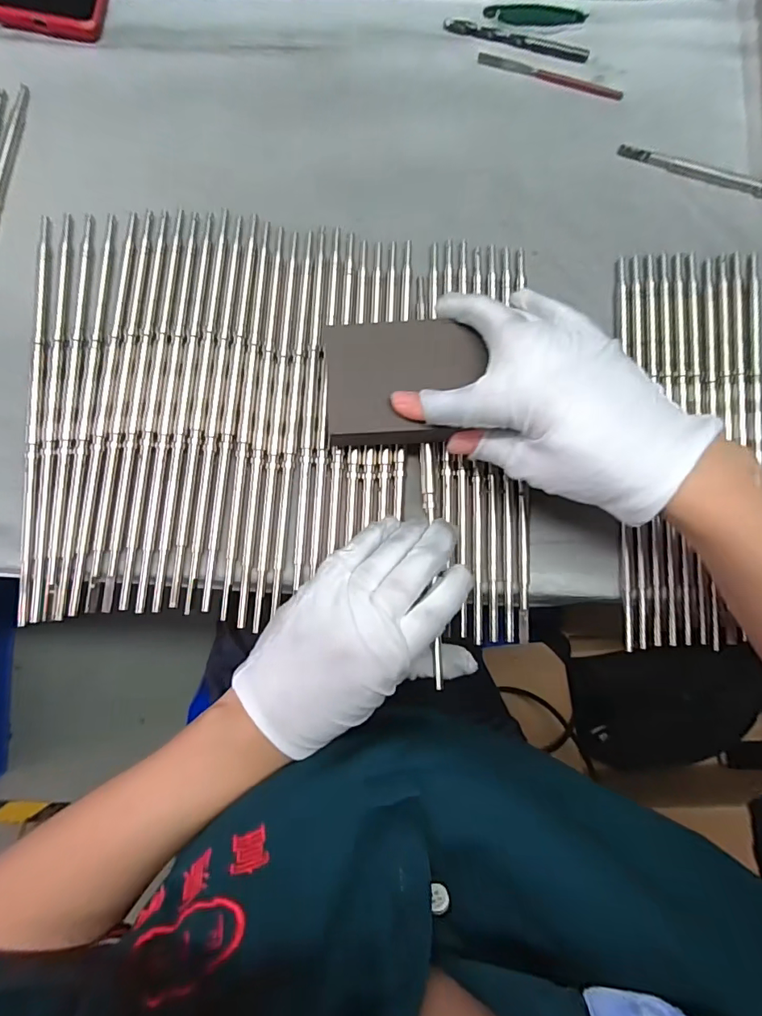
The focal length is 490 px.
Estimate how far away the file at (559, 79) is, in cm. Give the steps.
Endpoints: (477, 56), (623, 97)
Actual size: about 11.2 cm
Apparent size = sqrt((623 - 477)^2 + (97 - 56)^2) = 152 px
Depth = focal length * actual size / apparent size = 490 * 11.2 / 152 = 36.1 cm
